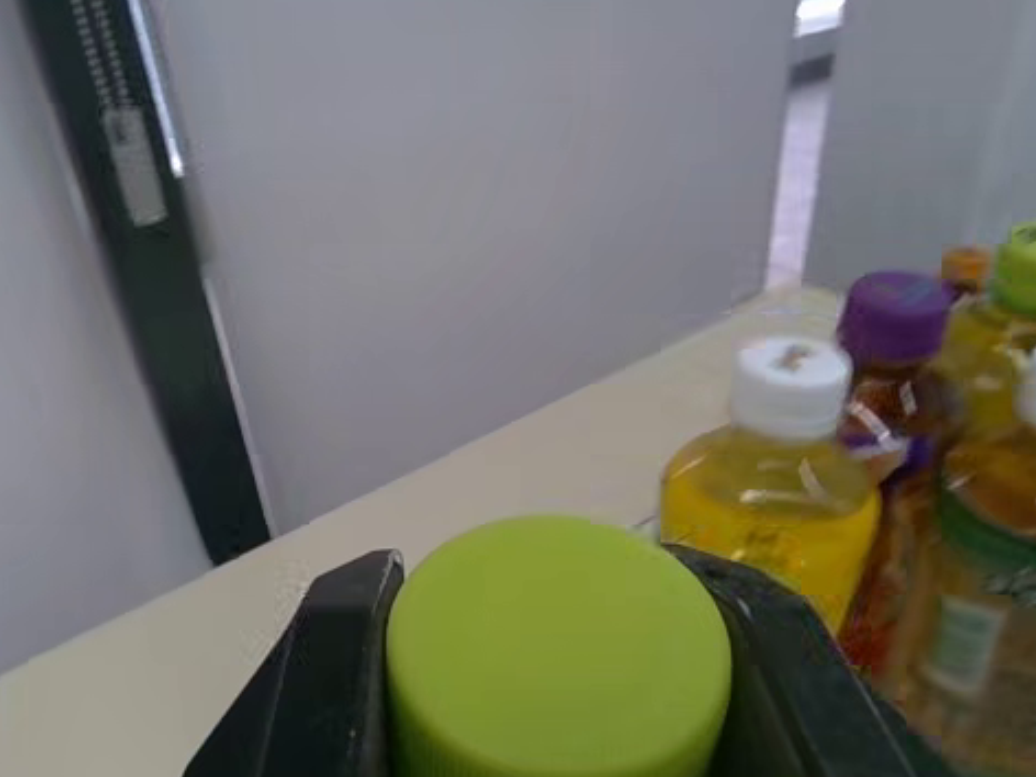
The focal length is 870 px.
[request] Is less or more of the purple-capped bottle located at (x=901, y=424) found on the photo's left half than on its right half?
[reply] less
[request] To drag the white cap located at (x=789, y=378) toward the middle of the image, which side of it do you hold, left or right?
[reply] left
